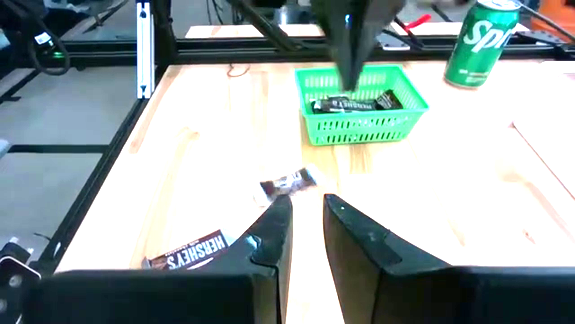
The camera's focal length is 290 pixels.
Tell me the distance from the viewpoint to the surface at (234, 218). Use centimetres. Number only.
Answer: 29.9
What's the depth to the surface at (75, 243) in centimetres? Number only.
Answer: 27.9
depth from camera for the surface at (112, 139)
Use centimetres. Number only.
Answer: 38.5
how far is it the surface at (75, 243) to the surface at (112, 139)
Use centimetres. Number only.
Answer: 15.3
